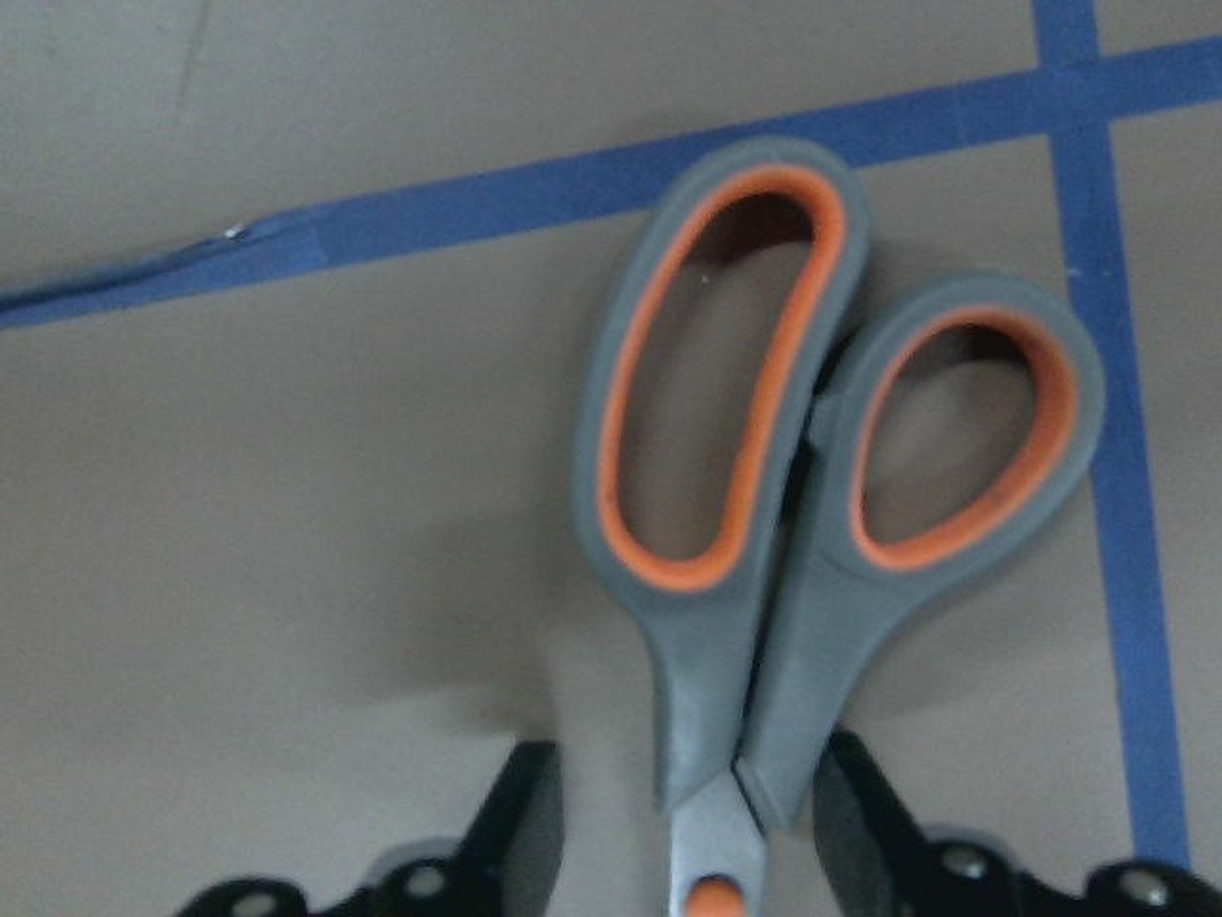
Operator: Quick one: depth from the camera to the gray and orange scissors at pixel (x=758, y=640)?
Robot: roughly 5.8 inches
